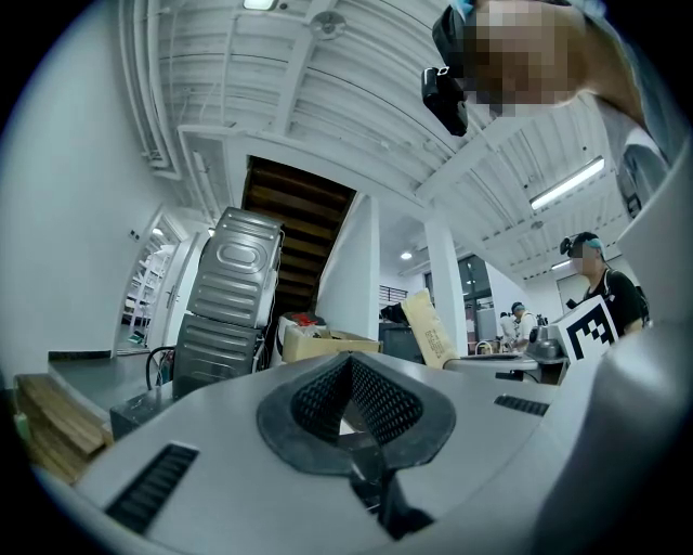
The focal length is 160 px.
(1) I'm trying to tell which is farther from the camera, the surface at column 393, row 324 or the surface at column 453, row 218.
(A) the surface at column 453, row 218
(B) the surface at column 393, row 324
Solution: (A)
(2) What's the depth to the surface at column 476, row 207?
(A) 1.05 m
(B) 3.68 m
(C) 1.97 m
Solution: (C)
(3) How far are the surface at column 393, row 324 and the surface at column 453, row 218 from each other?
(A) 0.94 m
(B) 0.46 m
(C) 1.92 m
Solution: (C)
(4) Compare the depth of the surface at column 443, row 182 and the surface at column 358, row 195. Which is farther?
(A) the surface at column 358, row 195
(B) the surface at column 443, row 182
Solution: (A)
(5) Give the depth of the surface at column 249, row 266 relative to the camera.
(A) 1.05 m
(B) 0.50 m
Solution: (A)
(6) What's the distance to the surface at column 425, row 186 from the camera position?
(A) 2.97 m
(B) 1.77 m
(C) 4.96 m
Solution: (B)
